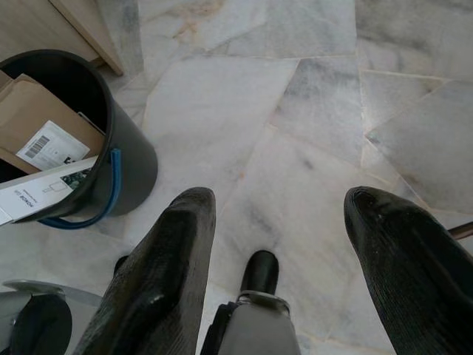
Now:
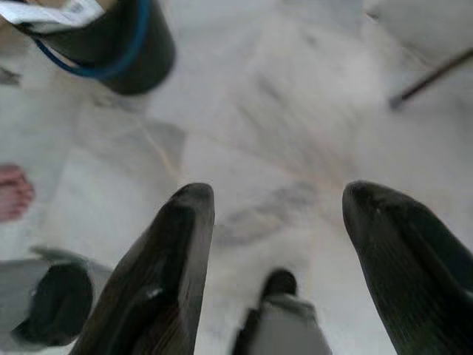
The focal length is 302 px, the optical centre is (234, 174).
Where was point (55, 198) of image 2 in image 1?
hidden
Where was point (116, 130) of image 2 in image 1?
[93, 255]
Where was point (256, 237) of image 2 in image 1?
out of view
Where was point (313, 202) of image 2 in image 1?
[306, 344]
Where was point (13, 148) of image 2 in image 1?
out of view
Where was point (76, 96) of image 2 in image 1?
hidden
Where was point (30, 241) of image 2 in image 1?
out of view
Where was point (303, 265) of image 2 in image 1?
out of view
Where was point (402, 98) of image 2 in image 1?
hidden
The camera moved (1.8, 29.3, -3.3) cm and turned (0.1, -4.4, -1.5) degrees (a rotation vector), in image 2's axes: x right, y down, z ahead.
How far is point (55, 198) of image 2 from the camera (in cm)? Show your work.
Same point in image 1: hidden, so can't triangulate
Estimated depth ≈ 75.9 cm
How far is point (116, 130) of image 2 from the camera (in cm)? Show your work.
Same point in image 1: (93, 255)
Lens distortion: small
With the camera's turn undone = (93, 255) rotated by (-0.1, 4.4, 1.5) degrees = (118, 250)
Parallax in y = 250 − 130 = 120 px
Pixels from centre = 250 − 174 = 76 px
Depth = (focal length × move down − pixels from centre × move ahead) ÷ parallax = (302 × 29.3 − 76 × (-3.3)) ÷ 120 = (8848.6 − (-250.8)) ÷ 120 = 9099.4 ÷ 120 = 75.8 cm
